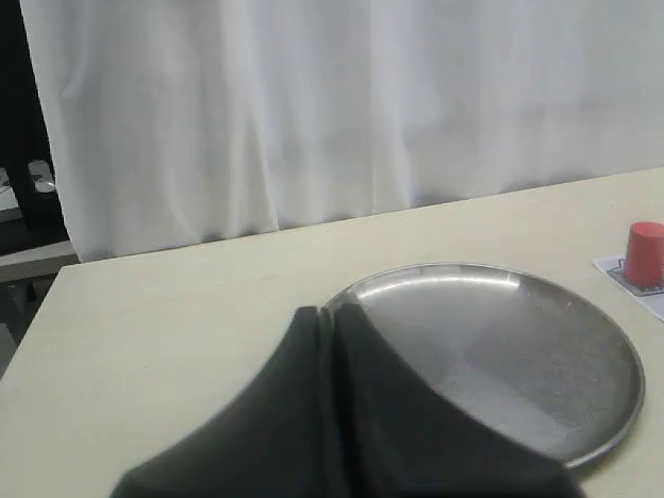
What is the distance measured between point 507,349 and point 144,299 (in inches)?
14.68

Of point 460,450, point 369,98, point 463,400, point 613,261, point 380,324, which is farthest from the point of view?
point 369,98

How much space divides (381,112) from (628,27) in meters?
0.334

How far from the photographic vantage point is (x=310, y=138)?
2.162ft

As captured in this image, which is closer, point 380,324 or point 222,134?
point 380,324

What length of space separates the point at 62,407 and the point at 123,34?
380 mm

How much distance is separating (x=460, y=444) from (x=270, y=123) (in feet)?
1.990

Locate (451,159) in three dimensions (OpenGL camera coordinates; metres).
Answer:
(0.164, 0.124, -0.717)

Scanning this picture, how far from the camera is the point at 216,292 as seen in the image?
0.570m

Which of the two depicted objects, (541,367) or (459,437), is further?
(541,367)

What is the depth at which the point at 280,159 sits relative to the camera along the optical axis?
0.662 meters

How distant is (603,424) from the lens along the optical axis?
0.355 m

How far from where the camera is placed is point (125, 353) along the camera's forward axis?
0.486m

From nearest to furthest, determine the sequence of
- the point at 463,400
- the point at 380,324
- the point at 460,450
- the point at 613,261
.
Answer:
the point at 460,450
the point at 463,400
the point at 380,324
the point at 613,261

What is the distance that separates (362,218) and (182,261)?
243 mm

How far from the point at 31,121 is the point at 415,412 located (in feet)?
2.351

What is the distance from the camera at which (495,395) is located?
385mm

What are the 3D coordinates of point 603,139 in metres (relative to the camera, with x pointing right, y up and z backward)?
(0.385, 0.155, -0.746)

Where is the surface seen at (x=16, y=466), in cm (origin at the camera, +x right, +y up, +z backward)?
(-22.2, -15.3, -37.6)

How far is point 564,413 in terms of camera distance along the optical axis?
1.200ft

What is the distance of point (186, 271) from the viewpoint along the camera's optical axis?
0.621 m

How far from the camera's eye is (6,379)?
466mm

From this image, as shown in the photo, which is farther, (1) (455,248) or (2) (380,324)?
(1) (455,248)
